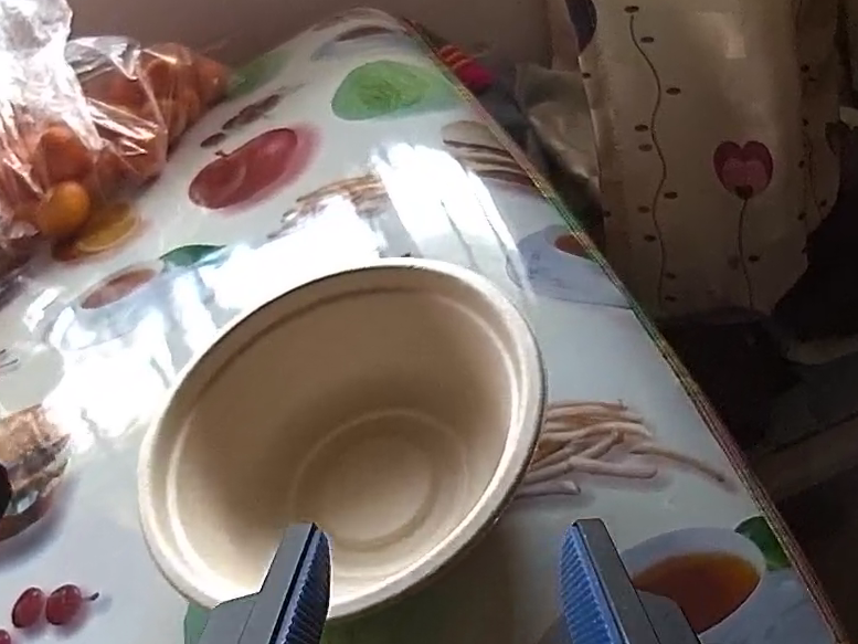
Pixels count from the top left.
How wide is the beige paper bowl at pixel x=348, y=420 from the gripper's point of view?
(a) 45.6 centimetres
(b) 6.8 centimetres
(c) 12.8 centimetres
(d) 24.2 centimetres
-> c
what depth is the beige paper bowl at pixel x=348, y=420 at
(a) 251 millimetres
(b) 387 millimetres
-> a
